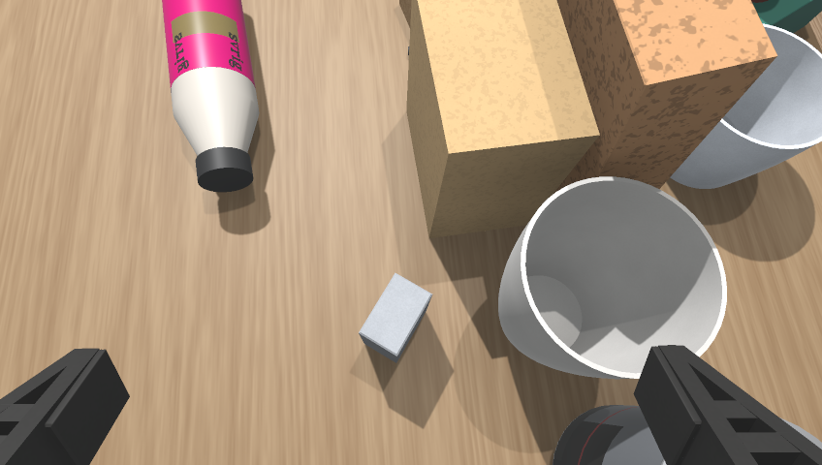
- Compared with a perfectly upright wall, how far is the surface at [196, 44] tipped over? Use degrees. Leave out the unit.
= 89
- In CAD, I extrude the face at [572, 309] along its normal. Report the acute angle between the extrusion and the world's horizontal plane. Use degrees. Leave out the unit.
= 90
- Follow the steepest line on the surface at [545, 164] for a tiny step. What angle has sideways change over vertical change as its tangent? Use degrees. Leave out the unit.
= 0
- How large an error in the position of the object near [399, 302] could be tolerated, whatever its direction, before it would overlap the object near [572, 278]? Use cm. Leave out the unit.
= 3
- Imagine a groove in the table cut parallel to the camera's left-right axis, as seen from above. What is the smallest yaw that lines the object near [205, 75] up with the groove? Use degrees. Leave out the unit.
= 76
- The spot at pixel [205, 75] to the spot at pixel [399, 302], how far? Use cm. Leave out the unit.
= 17
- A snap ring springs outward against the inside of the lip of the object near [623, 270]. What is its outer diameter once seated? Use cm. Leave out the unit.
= 7
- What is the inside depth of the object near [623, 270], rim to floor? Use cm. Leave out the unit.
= 10
